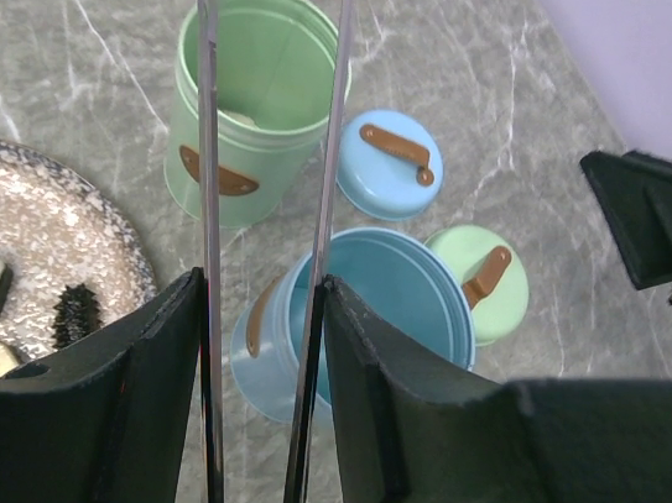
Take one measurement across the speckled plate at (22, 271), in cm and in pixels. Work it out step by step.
True size: about 14.8 cm
Edge pixels: (22, 147), (22, 351)
Apparent size = 351 - 147 = 204 px
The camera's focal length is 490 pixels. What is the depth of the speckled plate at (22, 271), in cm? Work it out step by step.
Distance from the camera = focal length * true size / apparent size = 490 * 14.8 / 204 = 35.5 cm
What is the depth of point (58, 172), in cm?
36.1
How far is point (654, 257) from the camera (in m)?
0.251
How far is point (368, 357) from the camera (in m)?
0.084
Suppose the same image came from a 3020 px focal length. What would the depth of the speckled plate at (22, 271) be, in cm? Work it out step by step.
Distance from the camera = focal length * true size / apparent size = 3020 * 14.8 / 204 = 219.1 cm
